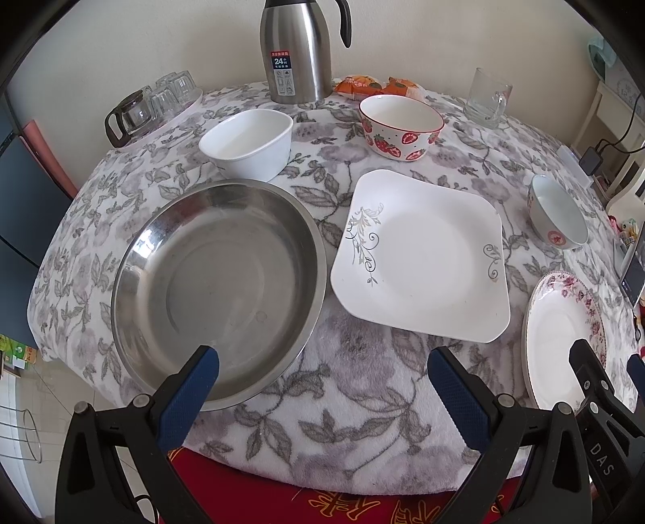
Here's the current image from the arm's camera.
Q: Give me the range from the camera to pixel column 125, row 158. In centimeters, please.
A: 37.8 centimeters.
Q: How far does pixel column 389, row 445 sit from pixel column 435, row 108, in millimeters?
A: 538 millimeters.
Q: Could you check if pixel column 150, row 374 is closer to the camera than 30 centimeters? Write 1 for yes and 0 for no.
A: 1
